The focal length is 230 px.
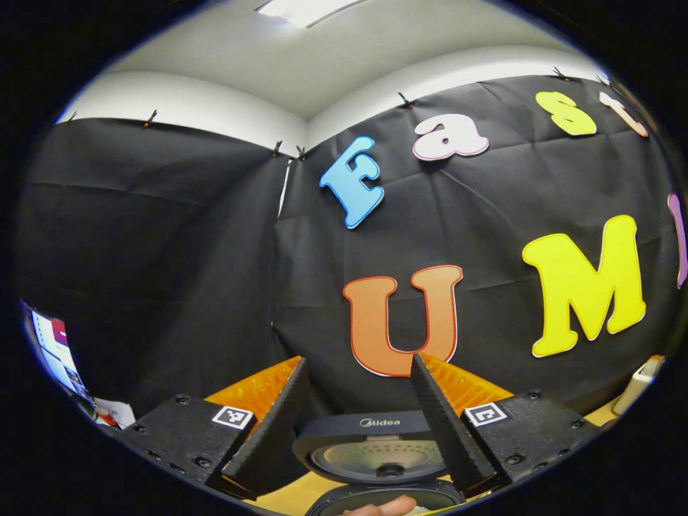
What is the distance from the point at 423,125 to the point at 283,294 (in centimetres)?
74.5

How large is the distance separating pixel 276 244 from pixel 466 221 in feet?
2.00

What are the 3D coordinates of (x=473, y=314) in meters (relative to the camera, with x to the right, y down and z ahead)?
(0.266, 0.133, 0.402)

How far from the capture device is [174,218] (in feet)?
1.95

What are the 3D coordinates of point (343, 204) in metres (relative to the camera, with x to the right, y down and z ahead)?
(-0.003, -0.187, 0.683)

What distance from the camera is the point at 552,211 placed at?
1.022 ft

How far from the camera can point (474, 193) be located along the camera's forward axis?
44.2 centimetres

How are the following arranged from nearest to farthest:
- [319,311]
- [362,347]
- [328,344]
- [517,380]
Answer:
[517,380]
[362,347]
[328,344]
[319,311]

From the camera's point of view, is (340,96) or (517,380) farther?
(340,96)

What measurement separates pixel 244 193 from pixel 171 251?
35.9cm

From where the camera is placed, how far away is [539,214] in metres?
0.33

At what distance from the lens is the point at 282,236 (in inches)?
30.51

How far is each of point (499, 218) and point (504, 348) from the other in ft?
1.03

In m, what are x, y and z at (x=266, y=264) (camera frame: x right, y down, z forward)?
(-0.266, 0.026, 0.743)

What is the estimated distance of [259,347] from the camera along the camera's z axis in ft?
2.07

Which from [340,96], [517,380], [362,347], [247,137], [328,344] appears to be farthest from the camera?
[340,96]

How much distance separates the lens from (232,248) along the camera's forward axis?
2.295 feet

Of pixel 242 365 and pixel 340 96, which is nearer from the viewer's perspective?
pixel 242 365

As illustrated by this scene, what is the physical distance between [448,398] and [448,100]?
838 millimetres

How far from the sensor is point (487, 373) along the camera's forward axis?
1.130 feet

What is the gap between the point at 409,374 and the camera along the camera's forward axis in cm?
43.2

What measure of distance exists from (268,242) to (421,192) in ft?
1.77
